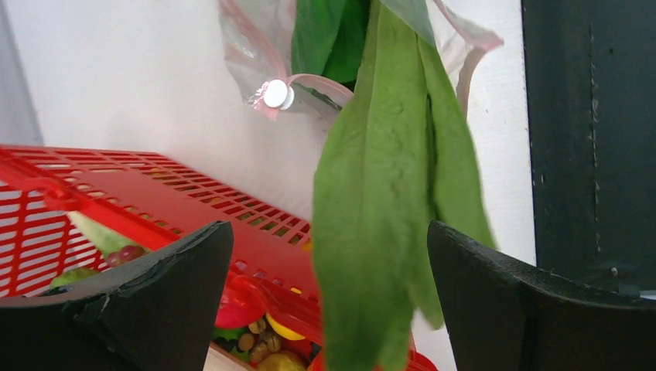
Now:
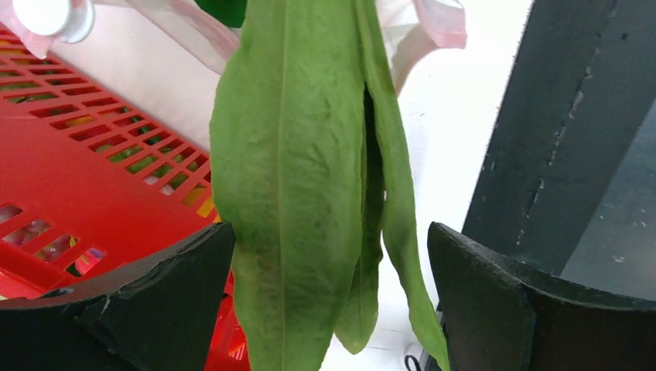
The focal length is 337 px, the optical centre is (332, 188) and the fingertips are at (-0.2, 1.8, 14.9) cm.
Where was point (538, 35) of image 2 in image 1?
[539, 68]
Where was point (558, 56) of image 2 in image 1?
[562, 78]
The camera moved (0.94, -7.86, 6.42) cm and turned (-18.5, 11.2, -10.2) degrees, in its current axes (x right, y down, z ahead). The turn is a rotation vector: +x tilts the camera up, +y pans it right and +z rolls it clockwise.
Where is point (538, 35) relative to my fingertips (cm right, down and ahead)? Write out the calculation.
In image 1: (539, 68)
Lens distortion: small
With the camera's turn undone = (539, 68) rotated by (18.5, -11.2, 10.2) degrees = (509, -15)
Disparity in y = -15 - 35 = -50 px
Pixels from centre = -15 - 188 = -203 px
Depth = (focal length × move down - pixels from centre × move ahead) / disparity = (337 × (-7.86) - (-203) × 6.42) / (-50) = (-2648.82 - (-1303.26)) / (-50) = -1345.56 / (-50) = 26.9 cm
Right of the camera ≈ 16.7 cm
Down from the camera ≈ -12.4 cm
From the fingertips = (right, down, depth) - fingertips = (16.7, -12.4, 26.9) - (-0.2, 1.8, 14.9) = (16.9, -14.2, 12.0) cm
Between the fingers? no
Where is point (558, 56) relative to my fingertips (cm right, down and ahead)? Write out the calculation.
In image 1: (562, 78)
Lens distortion: small
With the camera's turn undone = (562, 78) rotated by (18.5, -11.2, 10.2) degrees = (526, 3)
Disparity in y = 3 - 56 = -53 px
Pixels from centre = 3 - 188 = -185 px
Depth = (focal length × move down - pixels from centre × move ahead) / disparity = (337 × (-7.86) - (-185) × 6.42) / (-53) = (-2648.82 - (-1187.7)) / (-53) = -1461.12 / (-53) = 27.6 cm
Right of the camera ≈ 18.8 cm
Down from the camera ≈ -11.0 cm
From the fingertips = (right, down, depth) - fingertips = (18.8, -11.0, 27.6) - (-0.2, 1.8, 14.9) = (19.0, -12.8, 12.7) cm
Between the fingers? no
